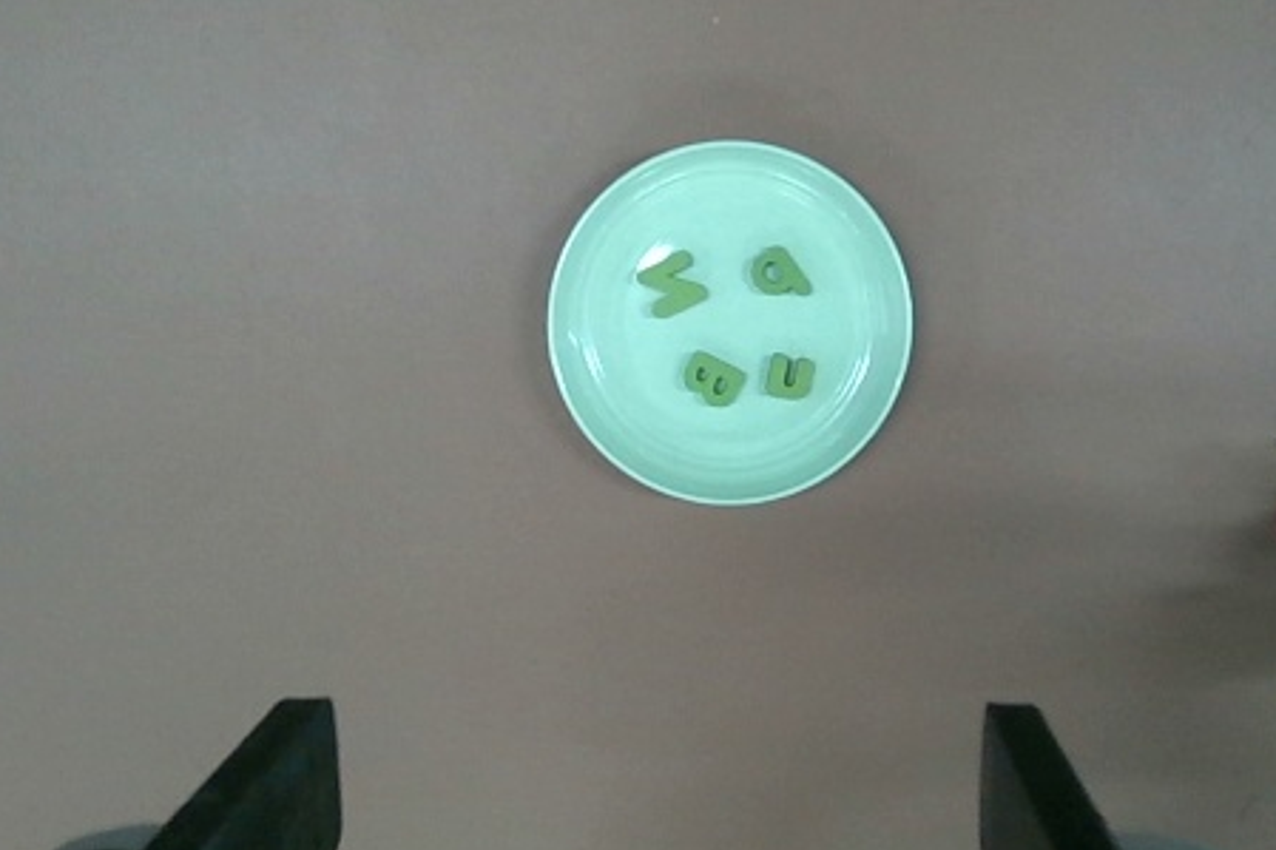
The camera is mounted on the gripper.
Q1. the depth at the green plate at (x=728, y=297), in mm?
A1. roughly 623mm

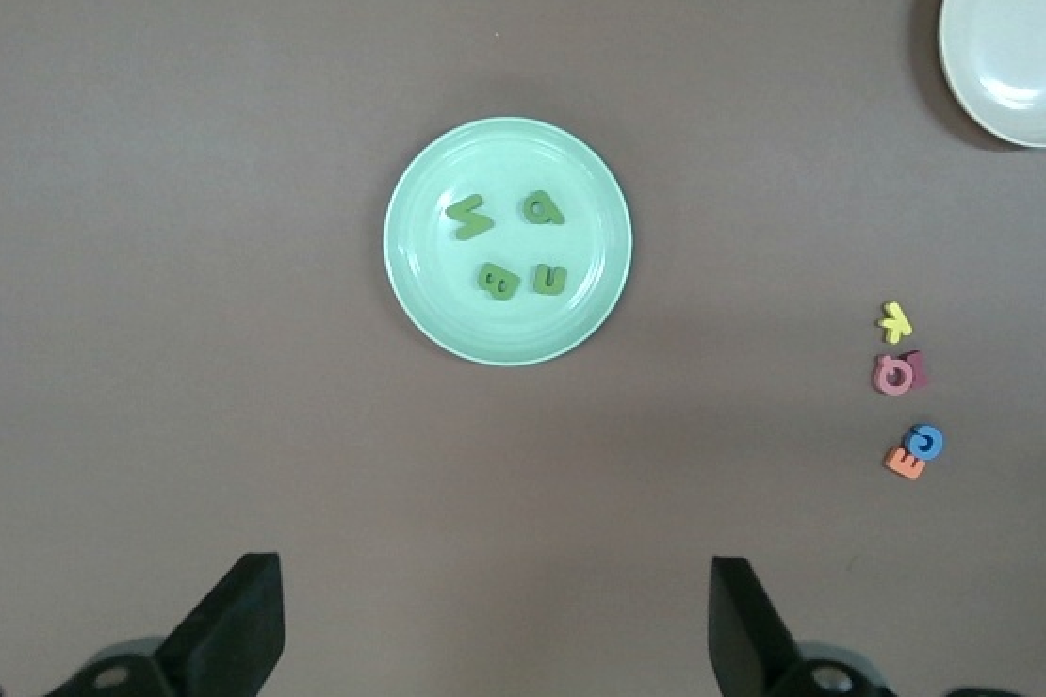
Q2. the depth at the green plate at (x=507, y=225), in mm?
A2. roughly 607mm

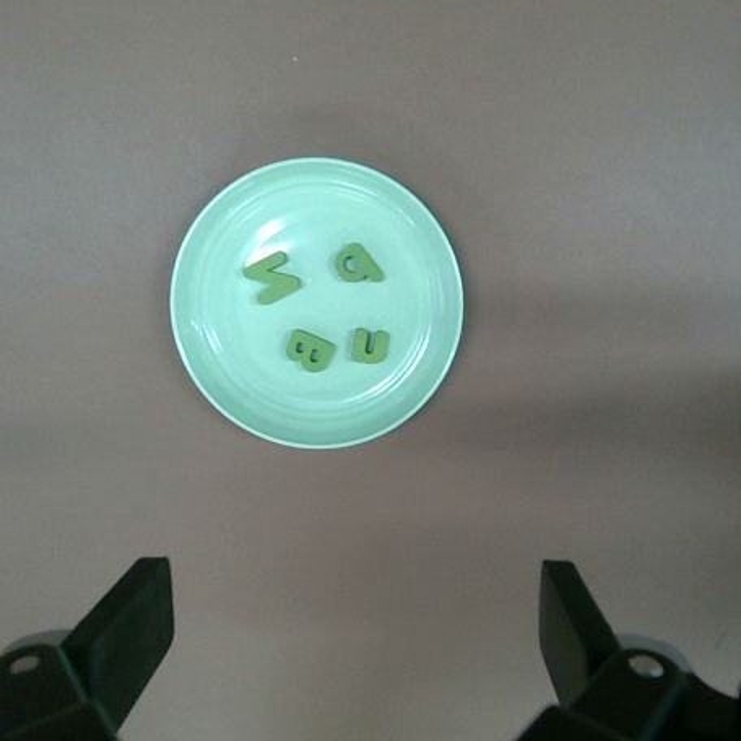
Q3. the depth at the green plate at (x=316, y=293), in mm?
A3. roughly 450mm

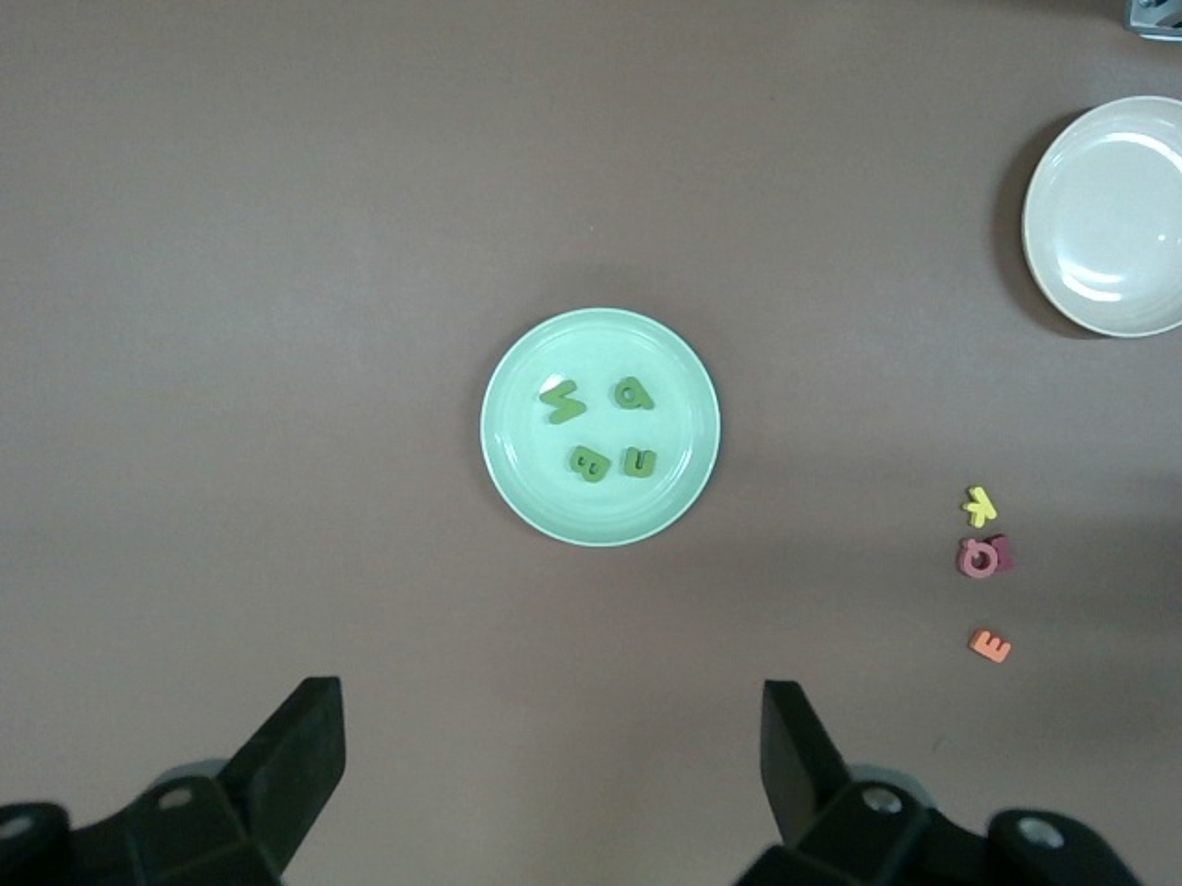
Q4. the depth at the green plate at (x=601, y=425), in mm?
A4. roughly 618mm

